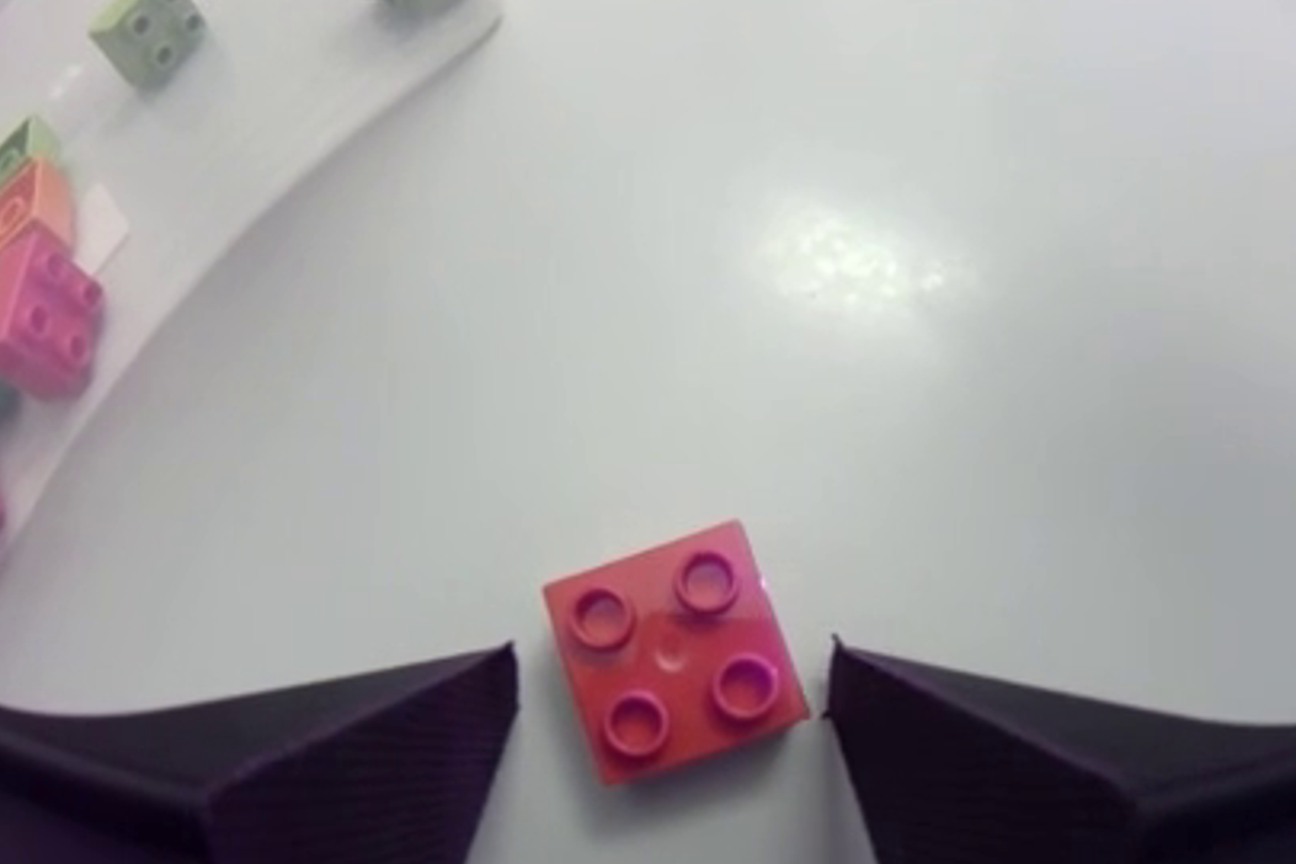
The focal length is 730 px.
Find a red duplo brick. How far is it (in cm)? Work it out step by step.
Position in the image: (676, 648)
Edges: (567, 692), (775, 618)
Apparent size = sqrt((775 - 567)**2 + (692 - 618)**2) = 221 px
Actual size ~ 3.2 cm
Distance = focal length * actual size / apparent size = 730 * 3.2 / 221 = 10.6 cm
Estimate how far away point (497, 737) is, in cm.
10.8
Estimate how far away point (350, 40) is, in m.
0.173
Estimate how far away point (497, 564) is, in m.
0.127
